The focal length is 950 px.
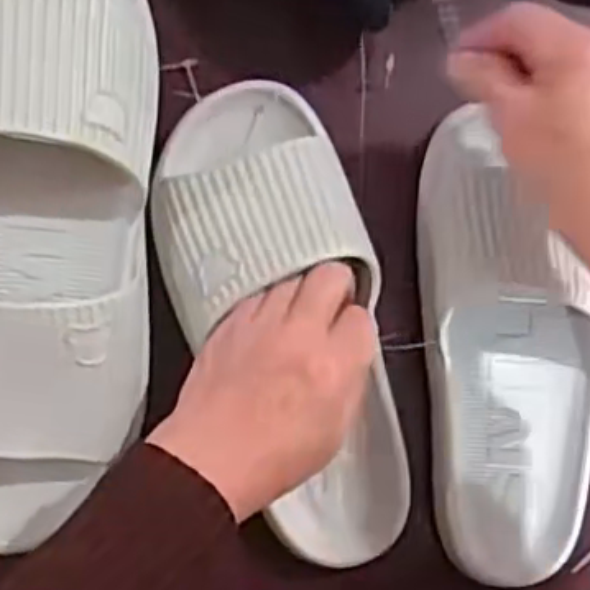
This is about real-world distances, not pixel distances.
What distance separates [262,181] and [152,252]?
0.07 m

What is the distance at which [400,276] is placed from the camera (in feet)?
1.77

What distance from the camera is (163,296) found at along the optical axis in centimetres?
50.8

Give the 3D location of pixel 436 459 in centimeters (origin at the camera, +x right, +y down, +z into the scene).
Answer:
(7.6, 8.8, 50.1)

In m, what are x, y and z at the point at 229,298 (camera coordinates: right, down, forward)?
(-0.032, 0.002, 0.464)

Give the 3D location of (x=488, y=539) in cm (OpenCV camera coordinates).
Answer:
(10.2, 12.8, 48.7)

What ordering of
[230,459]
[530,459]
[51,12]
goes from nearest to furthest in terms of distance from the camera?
[230,459]
[51,12]
[530,459]

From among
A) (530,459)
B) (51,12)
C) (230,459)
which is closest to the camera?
(230,459)

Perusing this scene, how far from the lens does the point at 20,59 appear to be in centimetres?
44.5

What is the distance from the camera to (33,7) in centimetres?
45.1

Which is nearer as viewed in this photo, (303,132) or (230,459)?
(230,459)

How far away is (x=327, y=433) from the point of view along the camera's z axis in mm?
426

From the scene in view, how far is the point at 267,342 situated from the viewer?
1.433 feet

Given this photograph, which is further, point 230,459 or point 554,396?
point 554,396

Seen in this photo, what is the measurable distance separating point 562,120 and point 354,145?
0.16 metres

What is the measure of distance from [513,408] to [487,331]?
4.6 centimetres

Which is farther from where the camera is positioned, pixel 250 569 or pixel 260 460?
pixel 250 569

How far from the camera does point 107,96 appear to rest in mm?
446

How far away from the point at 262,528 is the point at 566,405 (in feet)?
0.58

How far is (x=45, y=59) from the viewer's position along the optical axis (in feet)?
1.47

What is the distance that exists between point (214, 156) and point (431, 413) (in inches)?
7.11

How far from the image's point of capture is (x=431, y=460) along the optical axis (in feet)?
1.67

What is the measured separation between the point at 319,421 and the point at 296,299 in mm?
62
